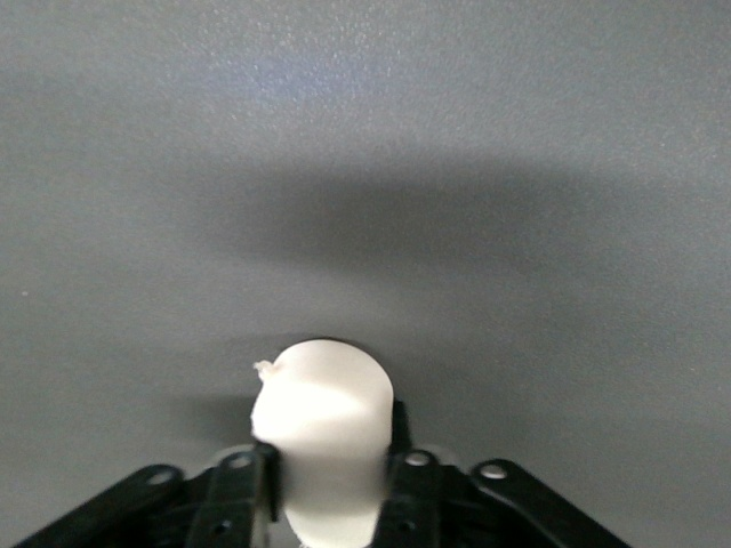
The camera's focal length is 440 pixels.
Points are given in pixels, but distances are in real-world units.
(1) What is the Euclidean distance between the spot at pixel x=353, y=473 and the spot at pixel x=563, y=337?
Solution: 0.080 meters
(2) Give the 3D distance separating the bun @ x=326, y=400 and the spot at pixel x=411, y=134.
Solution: 0.080 meters
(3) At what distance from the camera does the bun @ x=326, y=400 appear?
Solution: 0.126 meters
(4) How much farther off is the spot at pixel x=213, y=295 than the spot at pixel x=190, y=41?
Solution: 0.024 meters
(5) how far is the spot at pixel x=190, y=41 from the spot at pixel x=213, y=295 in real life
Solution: 0.075 meters
